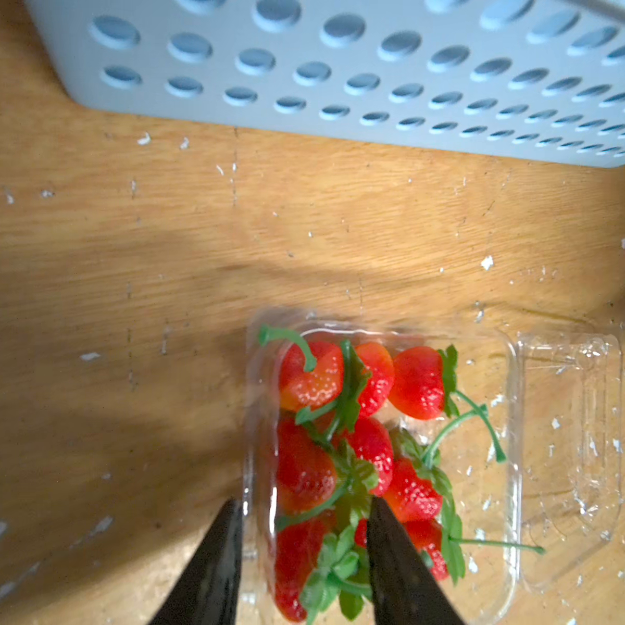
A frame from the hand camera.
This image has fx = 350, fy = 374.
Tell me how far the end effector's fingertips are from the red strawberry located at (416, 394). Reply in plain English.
The distance separating the red strawberry located at (416, 394) from the fingertips is 58 millimeters.
